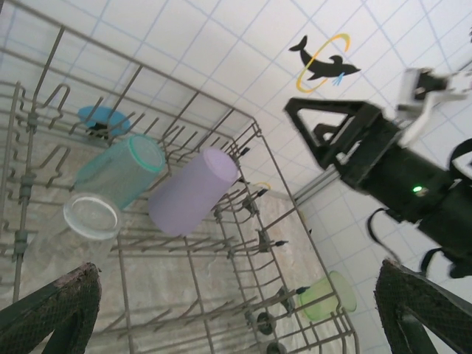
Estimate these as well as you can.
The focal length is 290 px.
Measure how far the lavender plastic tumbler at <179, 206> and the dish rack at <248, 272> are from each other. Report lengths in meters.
About 0.24 meters apart.

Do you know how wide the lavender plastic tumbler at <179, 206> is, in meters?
The lavender plastic tumbler at <179, 206>: about 0.07 meters.

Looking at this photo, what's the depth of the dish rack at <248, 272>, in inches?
Estimated at 22 inches.

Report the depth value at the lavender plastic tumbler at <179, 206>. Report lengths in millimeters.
Estimated at 400 millimeters.

